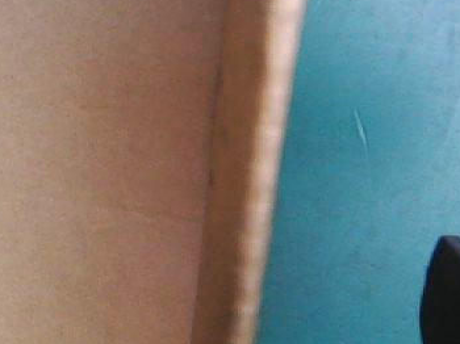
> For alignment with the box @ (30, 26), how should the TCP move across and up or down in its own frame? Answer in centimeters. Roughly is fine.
Left 4 centimeters; up 3 centimeters.
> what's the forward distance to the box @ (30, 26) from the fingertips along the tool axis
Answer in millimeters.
74 millimeters.
